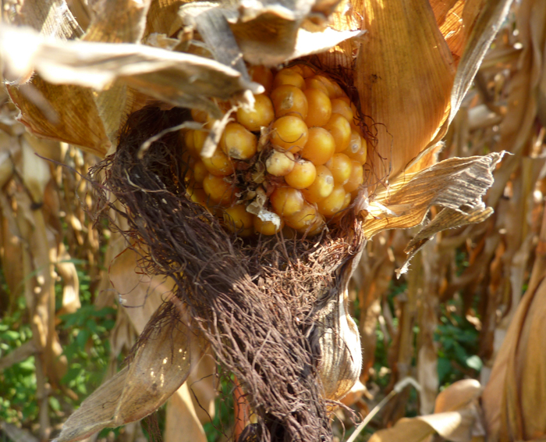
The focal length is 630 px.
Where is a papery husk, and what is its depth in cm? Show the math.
Position in the image: (430, 191)
Edge pixels: (365, 230), (501, 157)
Apparent size = sqrt((501 - 365)^2 + (230 - 157)^2) = 154 px
Actual size: about 3.9 cm
Distance from the camera = focal length * actual size / apparent size = 630 * 3.9 / 154 = 16.0 cm
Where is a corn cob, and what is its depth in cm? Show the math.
Position in the image: (281, 156)
Edge pixels: (202, 204), (353, 108)
Apparent size = sqrt((353 - 202)^2 + (204 - 108)^2) = 179 px
Actual size: about 4.3 cm
Distance from the camera = focal length * actual size / apparent size = 630 * 4.3 / 179 = 15.1 cm
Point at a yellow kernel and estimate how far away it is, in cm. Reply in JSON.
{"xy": [319, 146], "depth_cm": 15.1}
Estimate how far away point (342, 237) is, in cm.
16.5
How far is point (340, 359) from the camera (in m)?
0.155
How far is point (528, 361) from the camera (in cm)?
20.4
